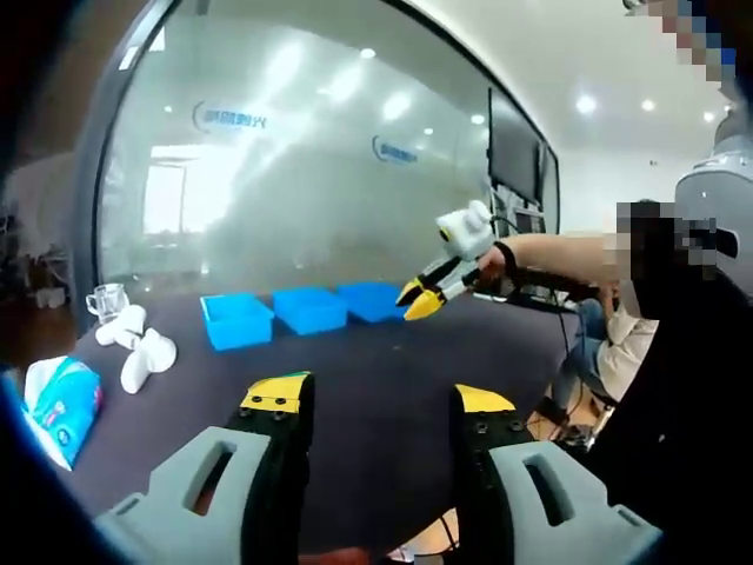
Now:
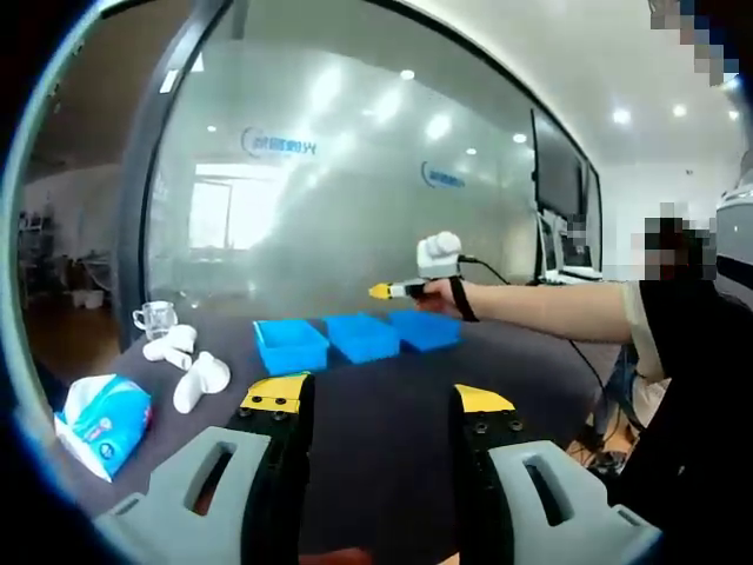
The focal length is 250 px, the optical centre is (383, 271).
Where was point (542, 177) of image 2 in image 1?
[497, 154]
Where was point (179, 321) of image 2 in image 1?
[130, 303]
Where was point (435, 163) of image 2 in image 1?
[390, 140]
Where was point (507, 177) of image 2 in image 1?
[463, 154]
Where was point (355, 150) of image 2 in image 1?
[311, 126]
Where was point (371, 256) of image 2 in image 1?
[322, 231]
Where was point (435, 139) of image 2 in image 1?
[393, 118]
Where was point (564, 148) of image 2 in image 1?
[522, 129]
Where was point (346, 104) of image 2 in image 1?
[302, 80]
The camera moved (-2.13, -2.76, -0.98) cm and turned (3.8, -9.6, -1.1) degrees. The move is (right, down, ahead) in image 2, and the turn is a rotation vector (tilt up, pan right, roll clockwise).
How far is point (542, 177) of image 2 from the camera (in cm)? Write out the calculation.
Same point in image 1: (497, 154)
Lens distortion: too large to triangulate
Depth ≈ 68.9 cm
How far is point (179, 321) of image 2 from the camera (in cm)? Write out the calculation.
Same point in image 1: (130, 303)
Lens distortion: too large to triangulate
Depth ≈ 52.3 cm
